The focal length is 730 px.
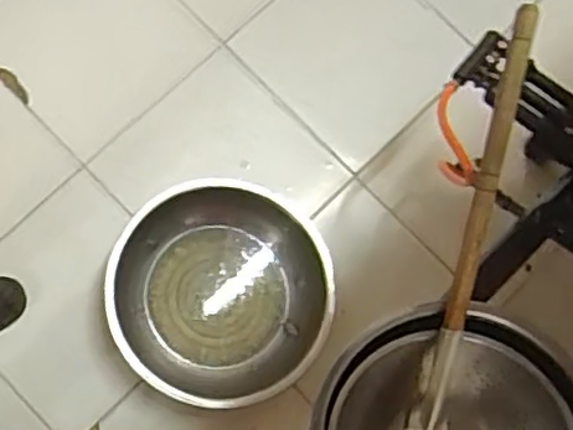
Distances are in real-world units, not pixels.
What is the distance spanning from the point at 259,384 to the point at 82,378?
0.330 metres

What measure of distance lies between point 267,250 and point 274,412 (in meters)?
0.305

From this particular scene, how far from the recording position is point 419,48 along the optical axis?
150.3 cm

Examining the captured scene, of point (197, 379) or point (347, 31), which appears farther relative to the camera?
point (347, 31)

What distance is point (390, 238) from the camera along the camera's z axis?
4.874 feet

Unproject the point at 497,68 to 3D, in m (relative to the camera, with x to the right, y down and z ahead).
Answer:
(0.331, -0.230, 1.229)

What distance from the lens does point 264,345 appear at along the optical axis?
1385mm

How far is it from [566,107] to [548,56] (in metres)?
0.471

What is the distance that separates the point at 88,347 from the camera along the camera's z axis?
4.342 feet

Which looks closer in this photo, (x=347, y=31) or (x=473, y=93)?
(x=473, y=93)

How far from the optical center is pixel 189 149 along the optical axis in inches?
57.91

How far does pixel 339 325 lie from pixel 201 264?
0.295 m

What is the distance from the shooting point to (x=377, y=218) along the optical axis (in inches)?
59.02

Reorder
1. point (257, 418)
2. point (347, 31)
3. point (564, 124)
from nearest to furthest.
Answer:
point (564, 124)
point (257, 418)
point (347, 31)

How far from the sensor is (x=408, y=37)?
1.517 meters

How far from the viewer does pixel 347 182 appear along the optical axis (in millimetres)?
1510

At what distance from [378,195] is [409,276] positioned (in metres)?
0.175

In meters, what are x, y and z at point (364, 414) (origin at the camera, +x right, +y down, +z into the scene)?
(0.109, 0.292, 1.071)

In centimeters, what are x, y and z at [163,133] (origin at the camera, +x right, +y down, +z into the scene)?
(-25.7, -16.6, 149.0)

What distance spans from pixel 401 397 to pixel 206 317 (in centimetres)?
43.2

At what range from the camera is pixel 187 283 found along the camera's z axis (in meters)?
1.381

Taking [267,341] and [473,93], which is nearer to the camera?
[473,93]

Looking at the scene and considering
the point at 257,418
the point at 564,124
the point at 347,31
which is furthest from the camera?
the point at 347,31
